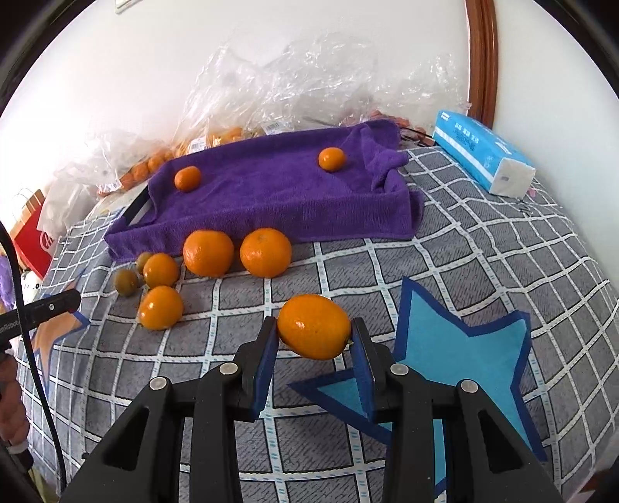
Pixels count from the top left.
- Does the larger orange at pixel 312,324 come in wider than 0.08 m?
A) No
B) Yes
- A
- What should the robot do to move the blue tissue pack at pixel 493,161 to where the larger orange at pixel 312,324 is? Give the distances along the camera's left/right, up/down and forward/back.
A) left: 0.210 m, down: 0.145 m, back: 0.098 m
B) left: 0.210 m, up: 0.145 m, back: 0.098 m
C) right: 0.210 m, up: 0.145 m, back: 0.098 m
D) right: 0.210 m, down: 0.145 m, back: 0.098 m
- A
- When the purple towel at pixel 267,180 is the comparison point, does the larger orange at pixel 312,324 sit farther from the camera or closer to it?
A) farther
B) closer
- B
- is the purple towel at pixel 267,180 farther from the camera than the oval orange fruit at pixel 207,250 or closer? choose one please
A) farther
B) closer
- A
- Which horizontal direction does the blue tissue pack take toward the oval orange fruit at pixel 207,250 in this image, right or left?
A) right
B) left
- B
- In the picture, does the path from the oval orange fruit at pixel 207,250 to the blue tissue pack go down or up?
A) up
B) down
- A
